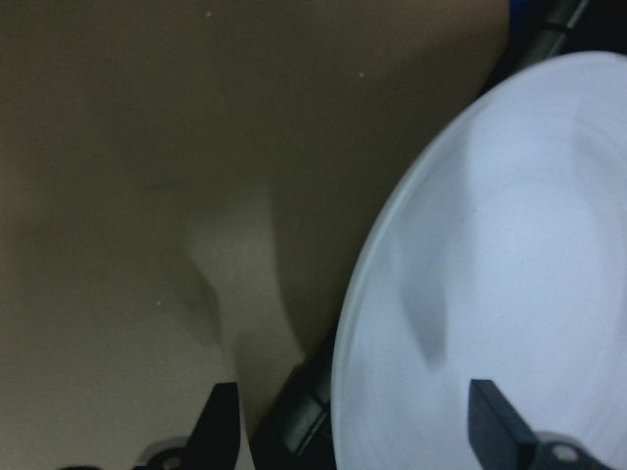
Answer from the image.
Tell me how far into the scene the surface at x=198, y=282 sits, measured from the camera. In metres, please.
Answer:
0.165
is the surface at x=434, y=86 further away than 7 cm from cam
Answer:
Yes
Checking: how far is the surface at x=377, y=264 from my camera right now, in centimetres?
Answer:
13.9
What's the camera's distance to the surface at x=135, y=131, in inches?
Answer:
5.5
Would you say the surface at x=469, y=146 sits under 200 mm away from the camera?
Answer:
Yes
